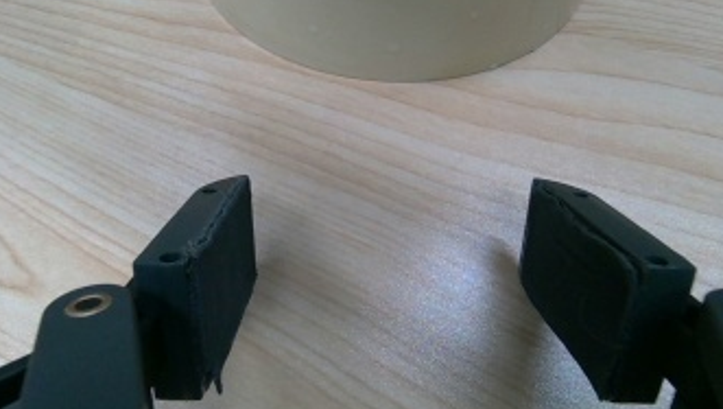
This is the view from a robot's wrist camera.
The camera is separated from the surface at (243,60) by 137 millimeters.
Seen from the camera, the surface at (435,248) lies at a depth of 111 millimeters.
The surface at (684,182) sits 121 millimeters from the camera.
